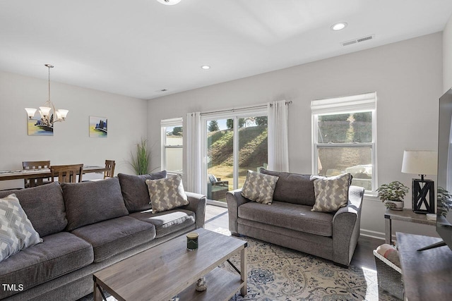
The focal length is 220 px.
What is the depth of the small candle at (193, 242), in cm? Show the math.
Endpoints: (192, 232), (192, 250)
Actual size ≈ 14.8 cm
Size in pixels = 250 − 232 = 18 px
Depth = focal length × actual size ÷ size in pixels = 220 × 14.8 ÷ 18 = 180.9 cm
